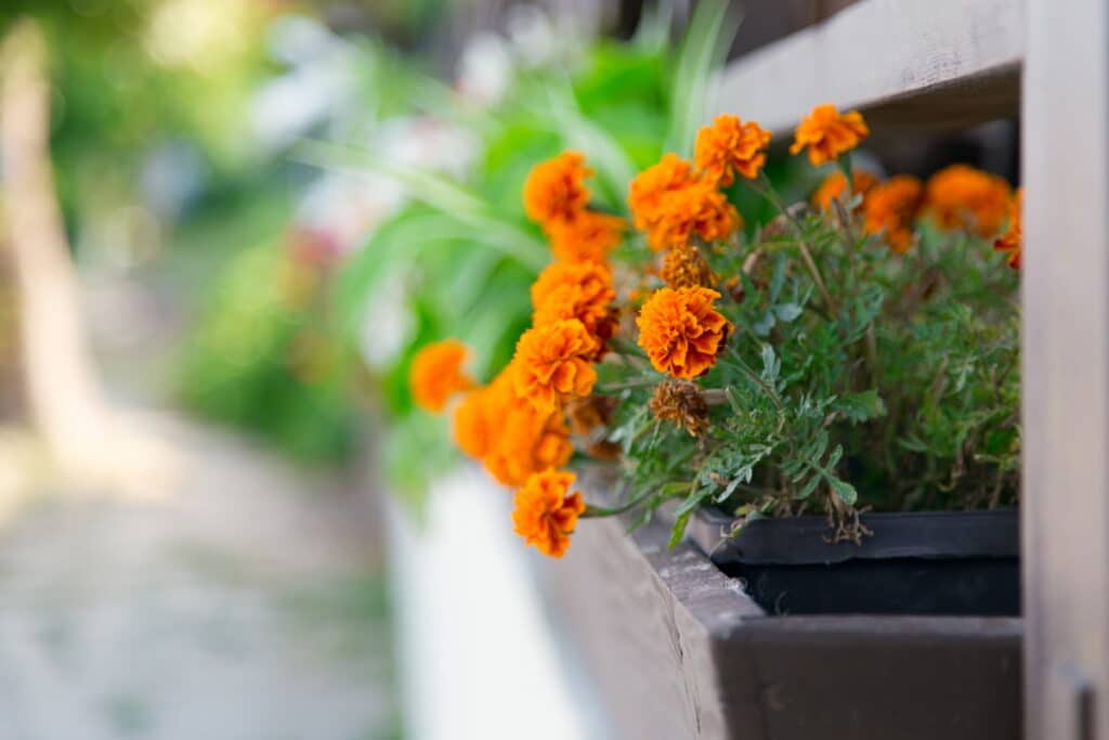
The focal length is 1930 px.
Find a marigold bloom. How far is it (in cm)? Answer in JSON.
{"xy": [510, 432], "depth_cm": 93.9}
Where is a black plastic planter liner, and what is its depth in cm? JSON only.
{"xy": [874, 562], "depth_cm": 82.7}
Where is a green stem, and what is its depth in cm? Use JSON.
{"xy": [800, 239], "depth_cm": 87.8}
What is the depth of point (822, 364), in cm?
85.6
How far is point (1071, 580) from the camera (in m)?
0.654
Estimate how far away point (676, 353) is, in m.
0.789
